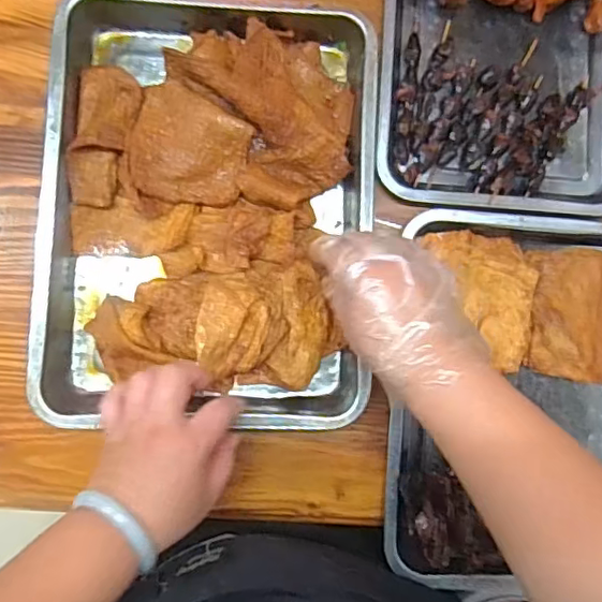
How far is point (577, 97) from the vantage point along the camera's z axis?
600 millimetres

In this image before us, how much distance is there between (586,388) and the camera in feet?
1.996

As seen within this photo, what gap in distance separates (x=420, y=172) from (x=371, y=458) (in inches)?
11.12

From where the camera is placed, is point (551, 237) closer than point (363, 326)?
No

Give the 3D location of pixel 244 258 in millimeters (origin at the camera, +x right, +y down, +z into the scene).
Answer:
(-52, -40, 578)

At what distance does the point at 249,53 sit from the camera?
0.551 meters

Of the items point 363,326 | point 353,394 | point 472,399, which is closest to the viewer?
point 472,399

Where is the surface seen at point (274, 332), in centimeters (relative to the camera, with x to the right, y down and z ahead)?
(-2.4, 2.8, 57.3)

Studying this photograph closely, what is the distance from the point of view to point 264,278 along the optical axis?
58.3cm

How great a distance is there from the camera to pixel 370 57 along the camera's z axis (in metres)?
0.560

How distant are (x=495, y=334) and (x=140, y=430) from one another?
330 mm

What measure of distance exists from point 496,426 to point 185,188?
14.04 inches

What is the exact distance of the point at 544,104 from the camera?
612 millimetres

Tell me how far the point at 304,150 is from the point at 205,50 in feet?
0.426

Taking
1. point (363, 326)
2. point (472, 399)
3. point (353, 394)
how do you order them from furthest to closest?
point (353, 394)
point (363, 326)
point (472, 399)

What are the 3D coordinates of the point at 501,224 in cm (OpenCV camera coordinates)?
(19.9, -7.6, 59.9)

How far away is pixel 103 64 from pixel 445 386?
43.2 centimetres

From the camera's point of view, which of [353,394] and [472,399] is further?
[353,394]

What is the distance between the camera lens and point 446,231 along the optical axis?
59.8 centimetres

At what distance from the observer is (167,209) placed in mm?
588

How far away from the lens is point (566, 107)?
1.996ft

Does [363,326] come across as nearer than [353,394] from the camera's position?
Yes

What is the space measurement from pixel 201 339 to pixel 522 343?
301mm
